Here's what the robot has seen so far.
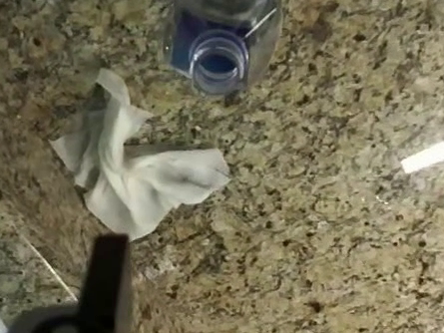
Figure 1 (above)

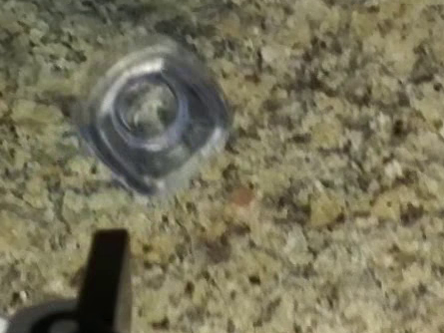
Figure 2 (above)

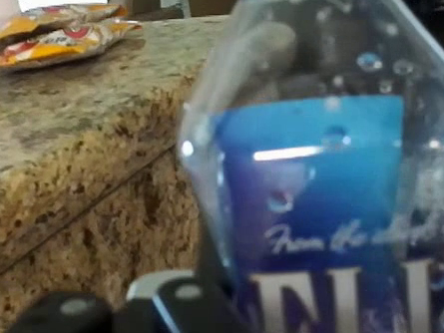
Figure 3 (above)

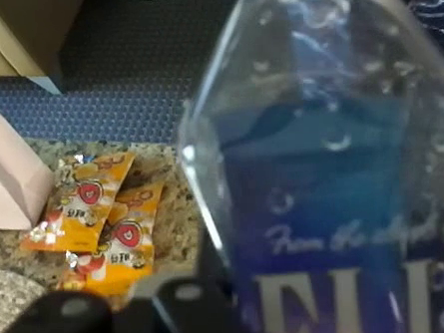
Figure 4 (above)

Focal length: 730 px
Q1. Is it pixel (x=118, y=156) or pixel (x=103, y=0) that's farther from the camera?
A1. The farther one is pixel (x=103, y=0).

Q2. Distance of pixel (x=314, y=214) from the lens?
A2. Looks like 5.1 in.

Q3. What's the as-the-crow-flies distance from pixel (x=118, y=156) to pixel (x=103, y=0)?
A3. My estimate is 70.5 in.

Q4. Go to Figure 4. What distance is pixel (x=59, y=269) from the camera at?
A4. Close to 24.6 in.

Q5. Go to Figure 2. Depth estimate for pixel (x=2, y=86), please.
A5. I'd estimate 18.0 in.

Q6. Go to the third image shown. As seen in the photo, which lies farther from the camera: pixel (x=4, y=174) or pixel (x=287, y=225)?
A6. Farther: pixel (x=4, y=174)

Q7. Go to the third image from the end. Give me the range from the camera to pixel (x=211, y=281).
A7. Somewhere near 18.4 in.

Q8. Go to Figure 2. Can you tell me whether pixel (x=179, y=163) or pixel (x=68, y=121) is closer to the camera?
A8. Pixel (x=179, y=163), by the look of it.

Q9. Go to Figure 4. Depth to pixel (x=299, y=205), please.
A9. I'd say 5.1 in.

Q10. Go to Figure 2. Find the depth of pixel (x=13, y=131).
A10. Maybe 18.0 in.

